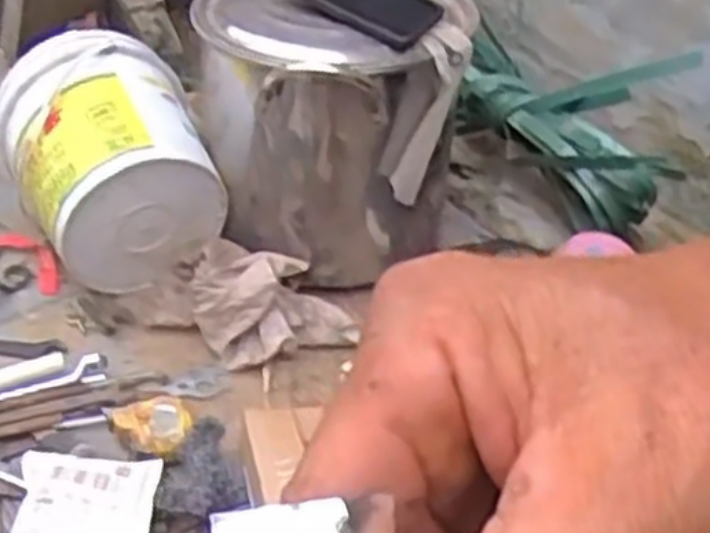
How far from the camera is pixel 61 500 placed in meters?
0.757

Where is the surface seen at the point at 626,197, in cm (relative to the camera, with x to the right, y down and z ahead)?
(27.7, -7.0, 106.4)

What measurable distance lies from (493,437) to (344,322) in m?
0.829

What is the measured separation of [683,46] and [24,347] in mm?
742

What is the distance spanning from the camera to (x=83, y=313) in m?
0.997

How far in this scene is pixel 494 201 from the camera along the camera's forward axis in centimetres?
122.1

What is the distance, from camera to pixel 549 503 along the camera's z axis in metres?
0.157

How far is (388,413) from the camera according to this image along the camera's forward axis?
0.169 meters

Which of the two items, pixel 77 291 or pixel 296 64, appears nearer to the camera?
pixel 296 64

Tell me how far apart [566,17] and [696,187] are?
0.254 m

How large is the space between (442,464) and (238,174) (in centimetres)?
87.2

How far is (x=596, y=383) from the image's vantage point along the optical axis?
0.541ft

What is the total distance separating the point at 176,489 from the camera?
0.817 meters

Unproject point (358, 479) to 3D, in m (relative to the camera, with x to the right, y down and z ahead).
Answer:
(0.001, 0.035, 0.167)

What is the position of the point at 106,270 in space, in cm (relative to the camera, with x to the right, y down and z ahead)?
(-24.7, 0.4, 98.4)

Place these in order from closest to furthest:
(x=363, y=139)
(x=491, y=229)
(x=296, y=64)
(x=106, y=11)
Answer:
(x=296, y=64), (x=363, y=139), (x=491, y=229), (x=106, y=11)

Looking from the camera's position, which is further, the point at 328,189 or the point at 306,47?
the point at 328,189

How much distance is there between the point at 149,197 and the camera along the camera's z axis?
943 millimetres

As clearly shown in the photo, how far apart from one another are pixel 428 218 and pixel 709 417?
102.6 centimetres

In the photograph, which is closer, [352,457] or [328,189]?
[352,457]

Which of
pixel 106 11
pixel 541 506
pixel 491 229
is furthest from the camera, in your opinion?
pixel 106 11

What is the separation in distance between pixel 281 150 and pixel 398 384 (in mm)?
975

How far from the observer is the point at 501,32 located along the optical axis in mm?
1279
